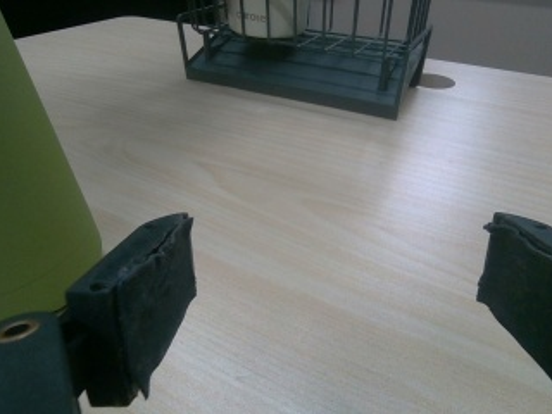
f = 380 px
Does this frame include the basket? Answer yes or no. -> Yes
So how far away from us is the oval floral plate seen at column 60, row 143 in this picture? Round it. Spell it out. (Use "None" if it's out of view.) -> None
